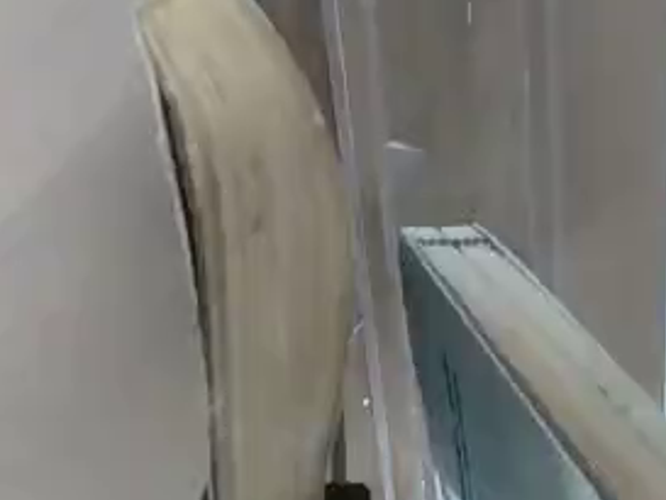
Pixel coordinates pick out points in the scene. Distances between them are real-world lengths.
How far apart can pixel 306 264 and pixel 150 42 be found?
0.036 metres

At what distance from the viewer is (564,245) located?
347 millimetres

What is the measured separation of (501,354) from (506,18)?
0.506ft

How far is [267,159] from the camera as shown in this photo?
12.4 cm

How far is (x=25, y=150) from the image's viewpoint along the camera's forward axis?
0.335m

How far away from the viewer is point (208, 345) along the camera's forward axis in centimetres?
12.1

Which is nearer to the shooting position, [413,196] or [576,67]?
[576,67]

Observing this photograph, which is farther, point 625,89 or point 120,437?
point 120,437

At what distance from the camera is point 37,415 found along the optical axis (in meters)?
0.385

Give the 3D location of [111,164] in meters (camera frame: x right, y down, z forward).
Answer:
(-0.079, -0.031, 0.337)

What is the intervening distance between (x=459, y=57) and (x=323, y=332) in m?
0.209

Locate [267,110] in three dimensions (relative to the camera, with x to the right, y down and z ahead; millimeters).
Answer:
(-9, -19, 127)

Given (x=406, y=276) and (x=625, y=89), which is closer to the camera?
(x=406, y=276)

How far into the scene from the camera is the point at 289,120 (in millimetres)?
129

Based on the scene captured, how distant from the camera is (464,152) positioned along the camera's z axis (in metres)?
0.331

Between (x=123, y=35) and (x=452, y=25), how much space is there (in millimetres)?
111

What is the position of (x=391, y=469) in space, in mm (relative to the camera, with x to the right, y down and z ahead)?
(24, 90, 393)

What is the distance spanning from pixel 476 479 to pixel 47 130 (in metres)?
0.195

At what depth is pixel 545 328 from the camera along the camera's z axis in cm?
19.9

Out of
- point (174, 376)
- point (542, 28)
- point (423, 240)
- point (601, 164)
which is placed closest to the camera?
point (423, 240)

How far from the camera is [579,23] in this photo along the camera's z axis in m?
0.311

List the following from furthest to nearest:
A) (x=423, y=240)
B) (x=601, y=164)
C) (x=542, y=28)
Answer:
(x=601, y=164), (x=542, y=28), (x=423, y=240)
